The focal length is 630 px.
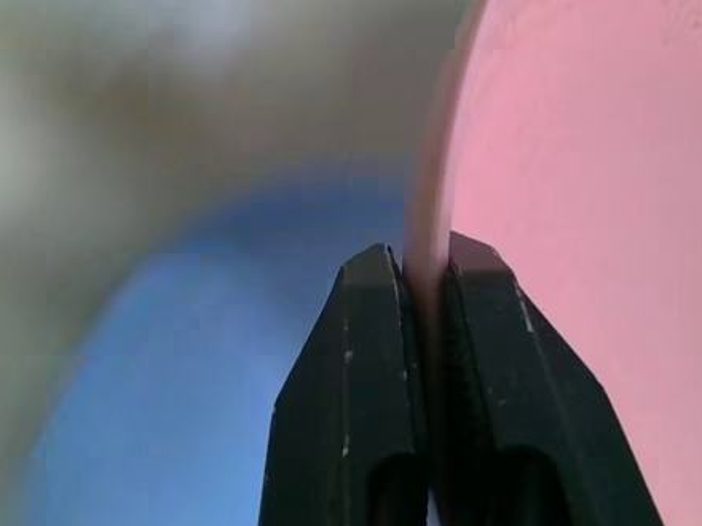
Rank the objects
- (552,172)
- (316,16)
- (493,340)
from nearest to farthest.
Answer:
(493,340), (552,172), (316,16)

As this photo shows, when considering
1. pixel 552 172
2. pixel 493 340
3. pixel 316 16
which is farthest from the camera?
pixel 316 16

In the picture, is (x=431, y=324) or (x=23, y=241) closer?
(x=431, y=324)

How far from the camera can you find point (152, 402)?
0.529 feet

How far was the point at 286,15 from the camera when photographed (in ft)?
0.689

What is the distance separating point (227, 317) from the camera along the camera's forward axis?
17.8cm

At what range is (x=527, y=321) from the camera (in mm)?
72

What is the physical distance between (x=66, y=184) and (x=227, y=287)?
0.168 ft

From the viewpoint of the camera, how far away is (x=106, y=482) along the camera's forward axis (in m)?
0.151

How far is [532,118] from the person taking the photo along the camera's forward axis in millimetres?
137

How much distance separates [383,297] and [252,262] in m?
0.108

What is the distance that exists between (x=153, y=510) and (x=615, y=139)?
0.147m

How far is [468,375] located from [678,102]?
14.3cm

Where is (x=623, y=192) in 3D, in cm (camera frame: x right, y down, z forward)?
(6.8, -1.8, 15.6)

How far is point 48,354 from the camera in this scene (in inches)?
6.16

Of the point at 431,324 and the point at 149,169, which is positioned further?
the point at 149,169

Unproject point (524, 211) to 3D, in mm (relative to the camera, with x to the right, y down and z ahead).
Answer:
(37, -11, 134)

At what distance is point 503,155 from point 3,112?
12.6cm

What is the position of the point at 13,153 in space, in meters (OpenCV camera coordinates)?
(-0.087, -0.028, 0.160)

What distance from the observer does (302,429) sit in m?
0.064

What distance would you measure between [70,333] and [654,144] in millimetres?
160

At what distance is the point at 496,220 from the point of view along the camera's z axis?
0.421ft
